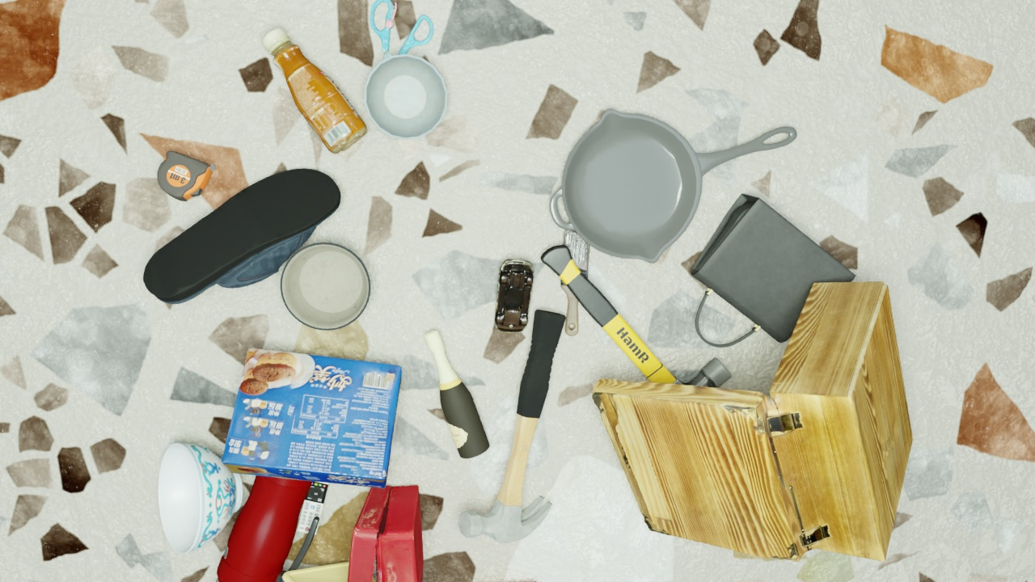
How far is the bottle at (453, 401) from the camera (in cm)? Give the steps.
Edges: (429, 331), (477, 456)
True span ≈ 18.7 cm
Apparent span = √((477 − 429)² + (456 − 331)²) = 134 px
Focal length ≈ 740 px
Depth = focal length × true span / apparent span = 740 × 18.7 / 134 = 103.3 cm
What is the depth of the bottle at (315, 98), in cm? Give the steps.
Edges: (268, 32), (353, 144)
True span ≈ 18.1 cm
Apparent span = √((353 − 268)² + (144 − 32)²) = 141 px
Depth = focal length × true span / apparent span = 740 × 18.1 / 141 = 95.0 cm
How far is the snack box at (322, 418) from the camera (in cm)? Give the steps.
Edges: (234, 408), (394, 428)
True span ≈ 21.3 cm
Apparent span = √((394 − 234)² + (428 − 408)²) = 161 px
Depth = focal length × true span / apparent span = 740 × 21.3 / 161 = 97.9 cm
